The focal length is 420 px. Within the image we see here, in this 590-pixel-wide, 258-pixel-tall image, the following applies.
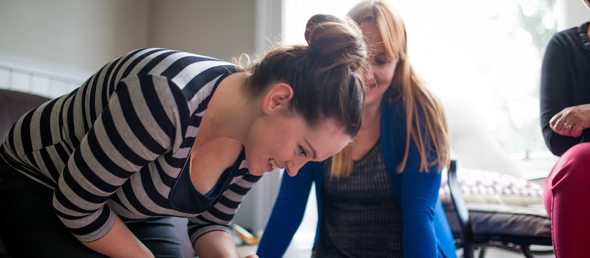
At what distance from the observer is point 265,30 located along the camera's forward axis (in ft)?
7.86

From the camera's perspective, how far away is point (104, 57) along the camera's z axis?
2346 mm

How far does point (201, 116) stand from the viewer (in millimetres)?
770

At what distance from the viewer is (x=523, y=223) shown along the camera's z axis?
1428 mm

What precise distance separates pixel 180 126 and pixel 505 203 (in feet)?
4.83

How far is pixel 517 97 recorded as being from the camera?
257cm

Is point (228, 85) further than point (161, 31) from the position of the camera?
No

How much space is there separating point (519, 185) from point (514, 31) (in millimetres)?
1248

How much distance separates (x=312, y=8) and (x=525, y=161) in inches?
62.6

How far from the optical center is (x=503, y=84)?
2582mm

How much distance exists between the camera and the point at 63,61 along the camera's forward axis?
209 cm

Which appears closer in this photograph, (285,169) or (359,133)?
(285,169)

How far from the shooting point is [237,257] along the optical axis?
985 mm

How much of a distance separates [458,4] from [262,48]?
126cm

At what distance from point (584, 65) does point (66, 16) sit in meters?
2.21

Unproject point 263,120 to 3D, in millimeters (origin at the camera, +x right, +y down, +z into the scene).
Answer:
(-59, -16, 795)

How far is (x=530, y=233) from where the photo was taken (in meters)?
1.41

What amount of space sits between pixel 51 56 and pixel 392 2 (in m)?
1.82

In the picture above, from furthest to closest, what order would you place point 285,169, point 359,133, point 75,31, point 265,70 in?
1. point 75,31
2. point 359,133
3. point 285,169
4. point 265,70

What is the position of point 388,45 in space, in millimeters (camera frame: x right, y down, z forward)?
(251, -225, 1121)

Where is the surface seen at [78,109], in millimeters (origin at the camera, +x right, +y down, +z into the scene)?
(-424, -38, 817)

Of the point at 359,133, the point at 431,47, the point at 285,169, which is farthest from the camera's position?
the point at 431,47

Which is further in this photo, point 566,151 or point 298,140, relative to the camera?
point 566,151
